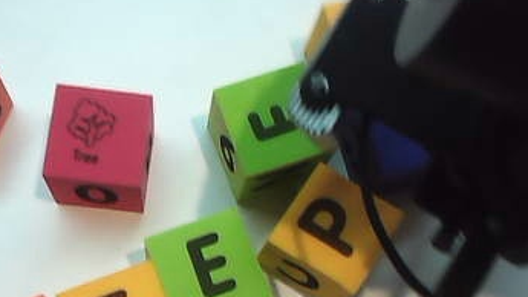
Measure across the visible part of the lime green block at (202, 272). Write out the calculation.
Actual size ≈ 4.8 cm
Opposite edges: (164, 289), (253, 252)
Size in pixels = √((253 − 164)² + (289 − 252)²) = 96 px
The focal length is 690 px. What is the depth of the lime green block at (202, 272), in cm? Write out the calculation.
Depth = focal length × actual size ÷ size in pixels = 690 × 4.8 ÷ 96 = 34.5 cm
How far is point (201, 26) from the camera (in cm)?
42.1
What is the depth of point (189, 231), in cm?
34.3
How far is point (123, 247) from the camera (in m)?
0.392
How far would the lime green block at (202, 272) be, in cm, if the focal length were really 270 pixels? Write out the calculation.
Depth = focal length × actual size ÷ size in pixels = 270 × 4.8 ÷ 96 = 13.5 cm
